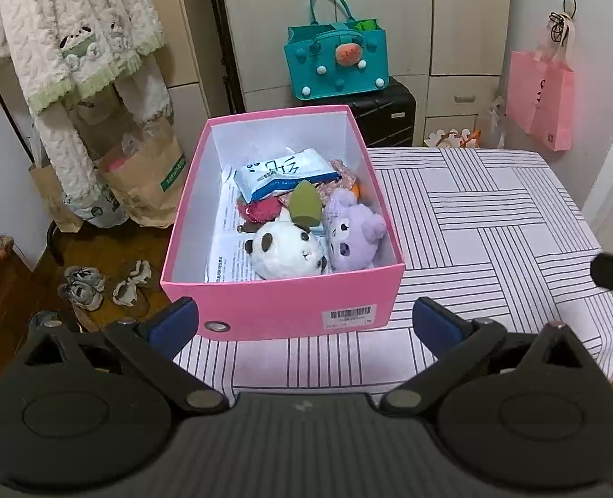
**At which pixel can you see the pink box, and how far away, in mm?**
column 279, row 307, 294 mm

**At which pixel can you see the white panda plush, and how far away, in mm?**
column 286, row 250, 344 mm

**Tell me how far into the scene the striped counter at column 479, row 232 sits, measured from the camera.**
The striped counter at column 479, row 232 sits about 424 mm away.

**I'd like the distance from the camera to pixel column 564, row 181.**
873 mm, roughly.

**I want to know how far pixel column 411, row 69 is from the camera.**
Somewhere near 1095 mm.

